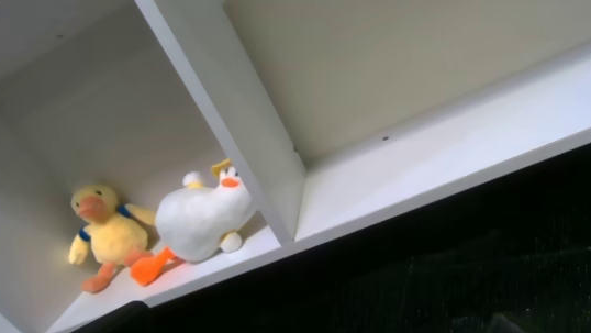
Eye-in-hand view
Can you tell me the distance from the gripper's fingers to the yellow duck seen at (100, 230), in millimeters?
~439 mm.
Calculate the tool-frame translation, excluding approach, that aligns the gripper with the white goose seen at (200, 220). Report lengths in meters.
0.12 m left / 0.11 m down.
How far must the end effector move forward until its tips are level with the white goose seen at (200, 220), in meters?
~0.22 m.
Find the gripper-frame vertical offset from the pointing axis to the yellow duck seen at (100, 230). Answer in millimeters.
167 mm down.
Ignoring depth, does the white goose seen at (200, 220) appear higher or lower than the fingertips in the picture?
Higher.
